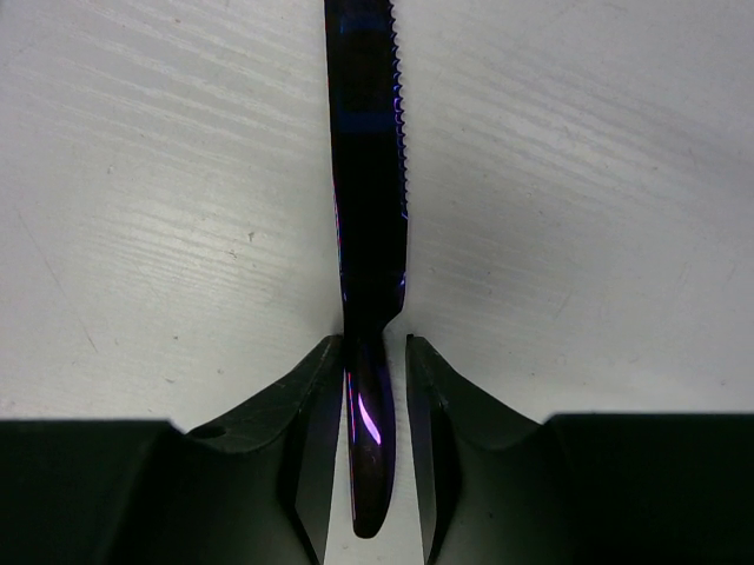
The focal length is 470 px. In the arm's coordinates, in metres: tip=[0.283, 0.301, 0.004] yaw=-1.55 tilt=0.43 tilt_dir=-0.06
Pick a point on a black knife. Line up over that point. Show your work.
Black knife: pixel (368, 175)
Where the gripper would land: (372, 345)
Offset right in the picture ≈ -0.001 m
Offset up in the picture ≈ 0.055 m
Picture right, in the arm's axes = (cos(yaw), sin(yaw)) = (cos(-1.55), sin(-1.55)) = (0.021, -1.000)
Picture up, in the arm's axes = (-sin(yaw), cos(yaw)) = (1.000, 0.021)
Move = offset right * picture right + offset up * picture up = -0.001 * (0.021, -1.000) + 0.055 * (1.000, 0.021) = (0.055, 0.002) m
Target = tip + move = (0.283, 0.301) + (0.055, 0.002) = (0.338, 0.303) m
Length of the move = sqrt(0.055^2 + 0.002^2) = 0.055 m
Already lined up (within 0.02 m)? 0.055 >= 0.02, so no
